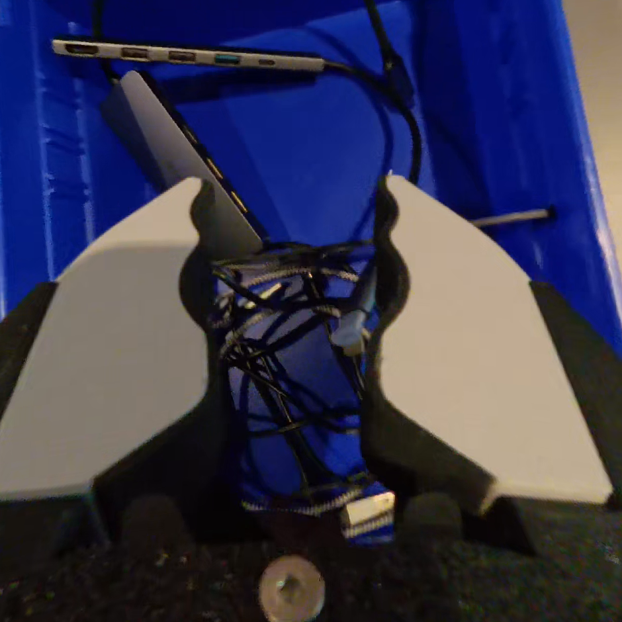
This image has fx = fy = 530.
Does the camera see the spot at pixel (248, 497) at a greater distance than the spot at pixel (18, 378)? Yes.
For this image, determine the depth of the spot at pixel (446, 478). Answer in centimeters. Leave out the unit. 7.0
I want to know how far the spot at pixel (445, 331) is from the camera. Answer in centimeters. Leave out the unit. 8.7
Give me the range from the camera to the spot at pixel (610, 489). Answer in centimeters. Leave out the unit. 6.8
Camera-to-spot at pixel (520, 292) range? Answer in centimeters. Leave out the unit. 9.4
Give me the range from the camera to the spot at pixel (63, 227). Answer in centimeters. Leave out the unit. 22.9
